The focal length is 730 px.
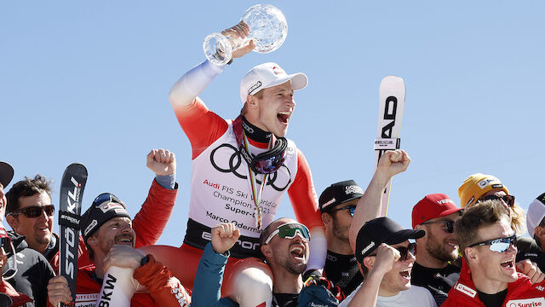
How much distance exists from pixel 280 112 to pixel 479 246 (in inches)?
94.2

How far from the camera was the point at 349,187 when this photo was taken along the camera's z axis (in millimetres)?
8484

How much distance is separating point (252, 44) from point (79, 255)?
9.43 feet

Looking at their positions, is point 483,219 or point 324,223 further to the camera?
point 324,223

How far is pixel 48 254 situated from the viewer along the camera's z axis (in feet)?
25.9

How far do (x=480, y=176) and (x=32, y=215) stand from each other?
514 cm

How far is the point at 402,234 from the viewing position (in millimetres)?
6137

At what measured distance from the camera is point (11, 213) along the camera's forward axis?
310 inches

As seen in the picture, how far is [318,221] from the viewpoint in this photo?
7895 millimetres

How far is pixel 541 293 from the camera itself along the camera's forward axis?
21.1ft

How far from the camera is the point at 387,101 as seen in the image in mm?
8516

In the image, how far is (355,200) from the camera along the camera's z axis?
8406 mm

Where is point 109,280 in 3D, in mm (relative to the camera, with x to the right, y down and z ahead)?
(-1478, 1154, 6656)

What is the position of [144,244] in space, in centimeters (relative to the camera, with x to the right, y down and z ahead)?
(-143, 101, 818)

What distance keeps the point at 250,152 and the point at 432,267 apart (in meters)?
2.23

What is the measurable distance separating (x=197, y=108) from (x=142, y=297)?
1.88 m

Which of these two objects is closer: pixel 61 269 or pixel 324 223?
pixel 61 269

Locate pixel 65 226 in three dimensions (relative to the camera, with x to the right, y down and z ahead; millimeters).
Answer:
(-1952, 686, 6914)

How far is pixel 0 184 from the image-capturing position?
22.3ft

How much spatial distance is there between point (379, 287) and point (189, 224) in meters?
2.29

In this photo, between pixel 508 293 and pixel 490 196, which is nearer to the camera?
pixel 508 293
